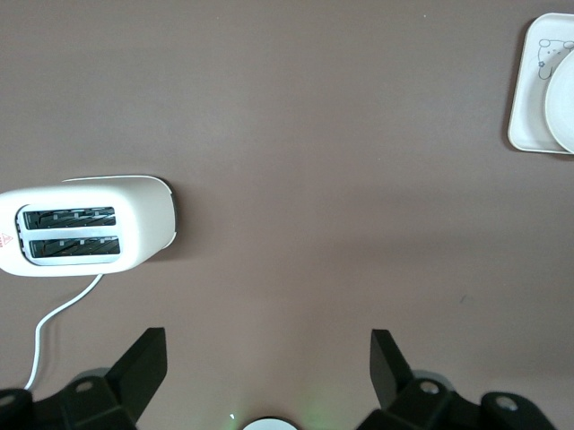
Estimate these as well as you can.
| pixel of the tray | (528, 90) |
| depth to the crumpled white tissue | No crumpled white tissue in view. |
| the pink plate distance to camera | No pink plate visible. |
